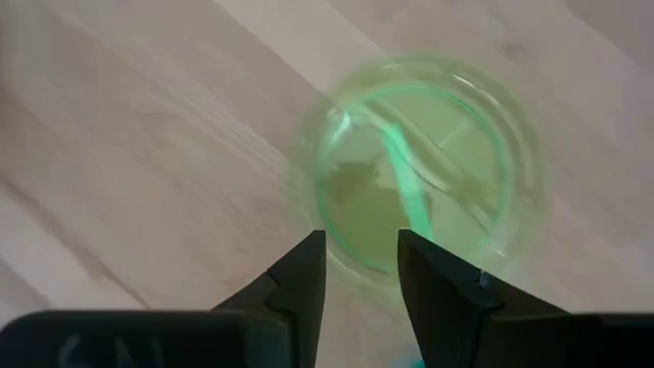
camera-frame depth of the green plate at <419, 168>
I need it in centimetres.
20.5

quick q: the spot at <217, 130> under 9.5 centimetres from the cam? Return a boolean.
false

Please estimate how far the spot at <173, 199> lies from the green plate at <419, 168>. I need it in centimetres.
16.0

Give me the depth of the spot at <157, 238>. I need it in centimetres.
21.8

